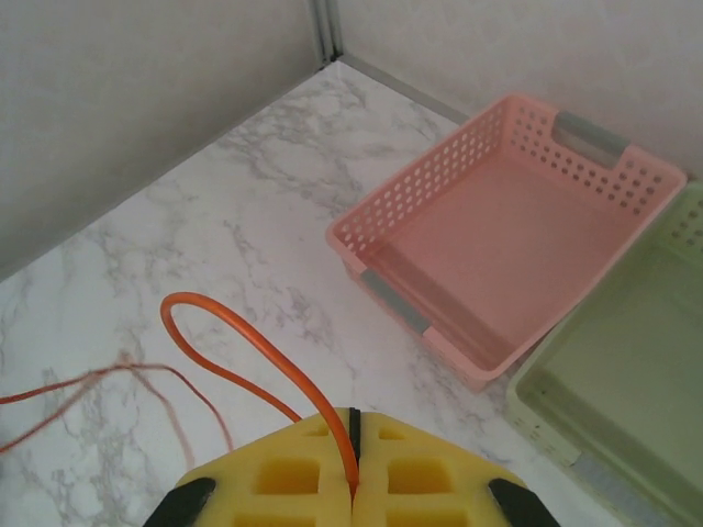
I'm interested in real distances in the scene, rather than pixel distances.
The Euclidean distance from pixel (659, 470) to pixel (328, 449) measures 404 millimetres.
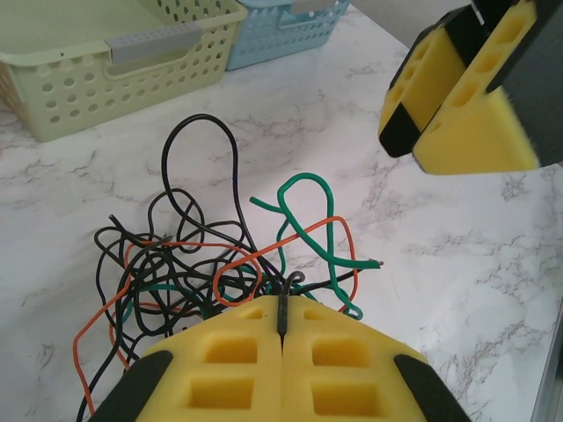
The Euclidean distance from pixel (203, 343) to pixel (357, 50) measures 546 millimetres.
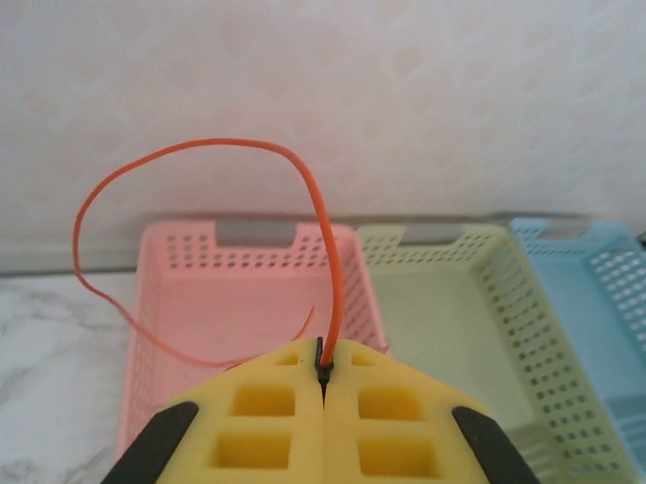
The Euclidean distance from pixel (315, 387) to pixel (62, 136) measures 322 millimetres.
